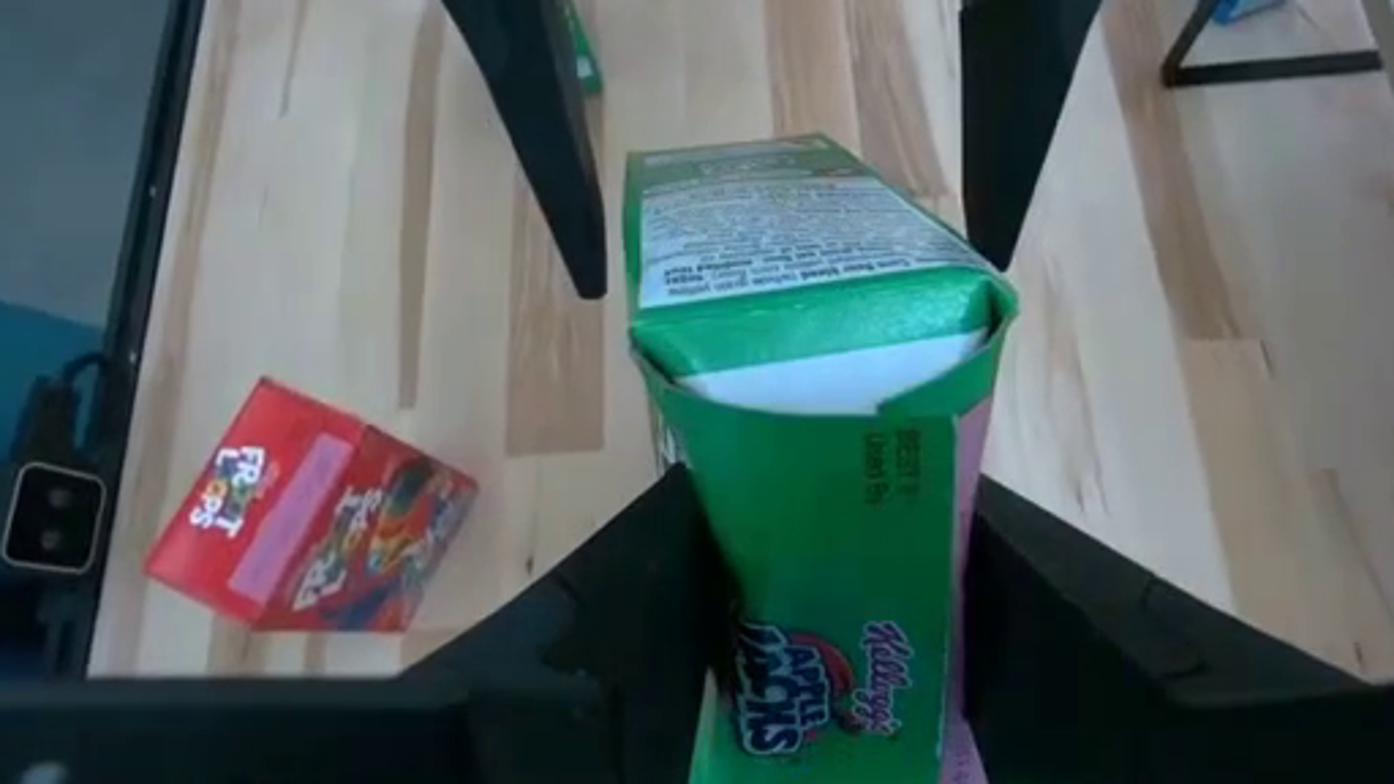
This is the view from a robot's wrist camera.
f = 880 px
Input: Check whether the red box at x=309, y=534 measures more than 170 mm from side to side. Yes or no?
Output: No.
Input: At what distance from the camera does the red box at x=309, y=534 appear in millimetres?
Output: Depth: 282 mm.
